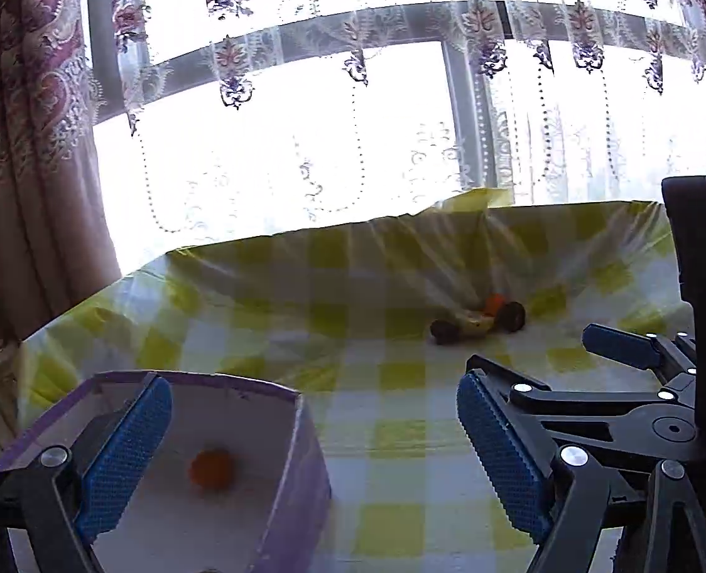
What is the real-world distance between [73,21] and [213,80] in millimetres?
276

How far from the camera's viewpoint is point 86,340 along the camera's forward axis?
1.181ft

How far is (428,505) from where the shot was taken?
0.296 m

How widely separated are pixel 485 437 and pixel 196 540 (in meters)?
0.310

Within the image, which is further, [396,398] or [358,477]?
[396,398]

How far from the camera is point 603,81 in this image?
0.488 meters

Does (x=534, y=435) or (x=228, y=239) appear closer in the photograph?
(x=534, y=435)

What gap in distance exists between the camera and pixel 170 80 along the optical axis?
1.854 ft

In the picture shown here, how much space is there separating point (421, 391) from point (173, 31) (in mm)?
702

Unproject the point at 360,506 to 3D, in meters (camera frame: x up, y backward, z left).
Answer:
(-0.196, -0.306, -0.010)

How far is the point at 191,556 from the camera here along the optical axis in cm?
25.5

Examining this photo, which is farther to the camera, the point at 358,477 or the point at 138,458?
the point at 358,477

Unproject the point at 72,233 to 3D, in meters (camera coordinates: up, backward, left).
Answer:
(0.073, -0.437, 0.392)

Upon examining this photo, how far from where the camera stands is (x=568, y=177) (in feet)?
1.835

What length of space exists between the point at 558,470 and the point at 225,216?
2.073 feet

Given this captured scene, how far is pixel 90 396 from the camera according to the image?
32.2 centimetres

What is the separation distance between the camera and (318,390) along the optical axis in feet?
1.563
